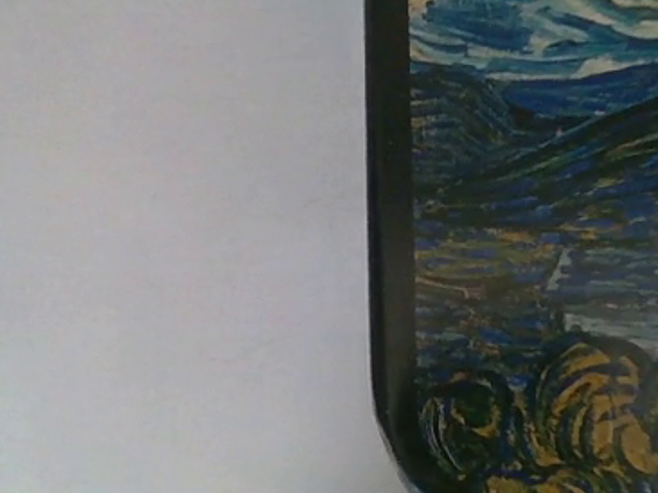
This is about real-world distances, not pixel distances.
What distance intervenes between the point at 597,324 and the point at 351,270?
0.10 m

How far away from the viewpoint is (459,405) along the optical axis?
0.255ft

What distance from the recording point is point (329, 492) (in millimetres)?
160

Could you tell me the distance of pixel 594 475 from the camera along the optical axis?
74mm

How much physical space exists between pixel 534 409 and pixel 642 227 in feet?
0.07

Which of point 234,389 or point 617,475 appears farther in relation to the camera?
point 234,389

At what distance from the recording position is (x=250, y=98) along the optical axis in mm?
185

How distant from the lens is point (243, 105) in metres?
0.18

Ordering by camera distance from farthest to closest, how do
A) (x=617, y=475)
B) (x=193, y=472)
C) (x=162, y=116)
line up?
(x=162, y=116) → (x=193, y=472) → (x=617, y=475)

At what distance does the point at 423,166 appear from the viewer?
0.278ft

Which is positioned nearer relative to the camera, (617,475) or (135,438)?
(617,475)

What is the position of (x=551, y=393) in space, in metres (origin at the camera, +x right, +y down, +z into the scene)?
(0.024, 0.016, 0.077)

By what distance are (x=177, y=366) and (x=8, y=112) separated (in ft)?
0.30

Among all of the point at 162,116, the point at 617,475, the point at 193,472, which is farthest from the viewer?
the point at 162,116

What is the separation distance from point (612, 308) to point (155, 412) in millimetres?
125

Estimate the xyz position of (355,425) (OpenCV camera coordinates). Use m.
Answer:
(0.006, 0.042, 0.162)

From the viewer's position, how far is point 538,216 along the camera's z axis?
8.1cm

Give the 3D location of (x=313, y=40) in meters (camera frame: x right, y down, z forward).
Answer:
(-0.004, -0.052, 0.185)

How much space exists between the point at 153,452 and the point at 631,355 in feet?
0.42

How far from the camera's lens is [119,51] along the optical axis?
0.20 meters

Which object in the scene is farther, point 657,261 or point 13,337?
point 13,337

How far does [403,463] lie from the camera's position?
7.8 cm
